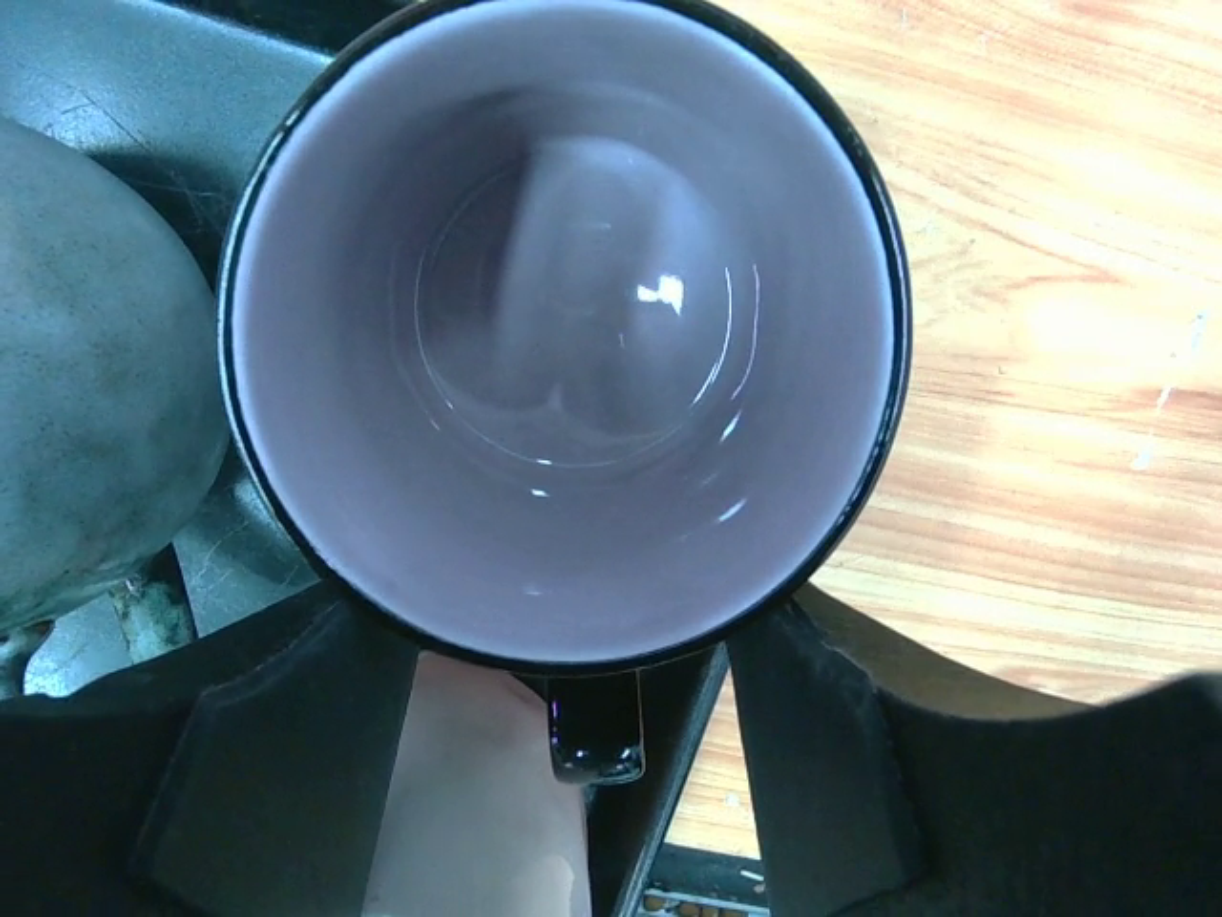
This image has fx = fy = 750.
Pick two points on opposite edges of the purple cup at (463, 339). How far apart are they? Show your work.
Physical size: about 8.2 cm
Opposite edges: (220, 339), (909, 339)
Size in the image = 909 - 220 = 689 px
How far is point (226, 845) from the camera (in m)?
0.07
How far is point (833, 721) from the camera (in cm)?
7.8
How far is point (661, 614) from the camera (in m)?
0.10
